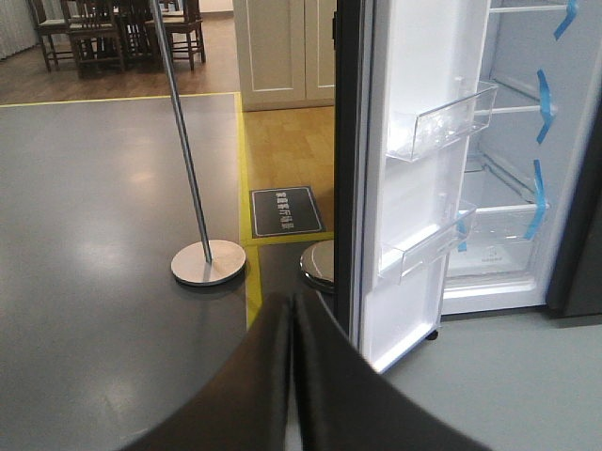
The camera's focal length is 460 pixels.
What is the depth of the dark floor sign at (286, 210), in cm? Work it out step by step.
Actual size ≈ 29.0 cm
Edge pixels: (252, 214), (317, 208)
Size in pixels = √((317 - 252)² + (214 - 208)²) = 65 px
Depth = focal length · actual size / size in pixels = 460 · 29.0 / 65 = 205.2 cm
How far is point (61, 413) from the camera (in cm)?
118.7
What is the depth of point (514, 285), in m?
1.410
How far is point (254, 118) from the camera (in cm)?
329.9
